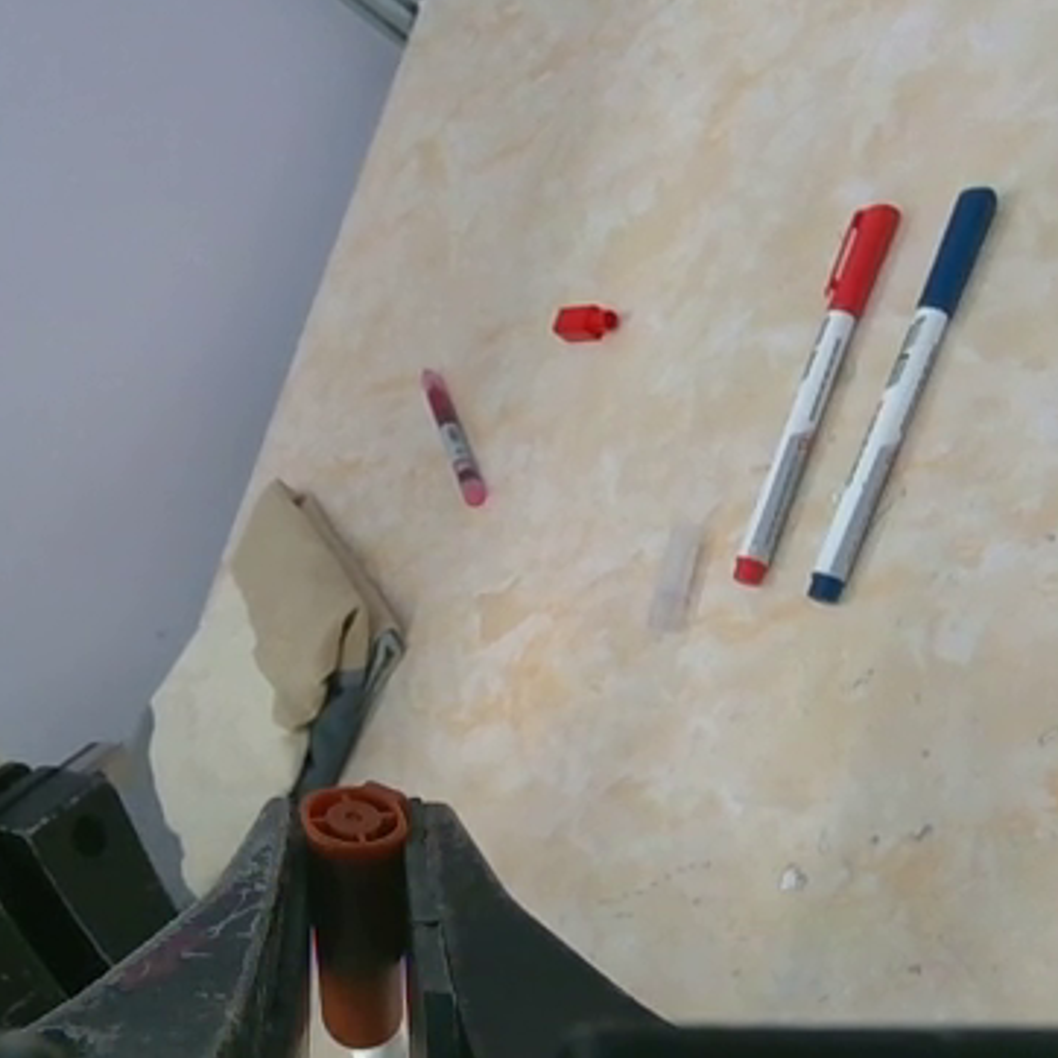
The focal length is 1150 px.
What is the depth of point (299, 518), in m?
0.650
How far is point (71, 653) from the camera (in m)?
0.794
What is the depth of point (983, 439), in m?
0.344
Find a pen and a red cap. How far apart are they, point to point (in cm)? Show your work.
Pen: pixel (968, 226), depth ≈ 36.2 cm
Red cap: pixel (872, 232), depth ≈ 39.4 cm
Difference across the image ≈ 2.1 cm
Depth difference = 39.4 − 36.2 = 3.2 cm
Straight-line distance = √(difference across the image² + depth difference²) = √(2.1² + 3.2²) = 3.8 cm
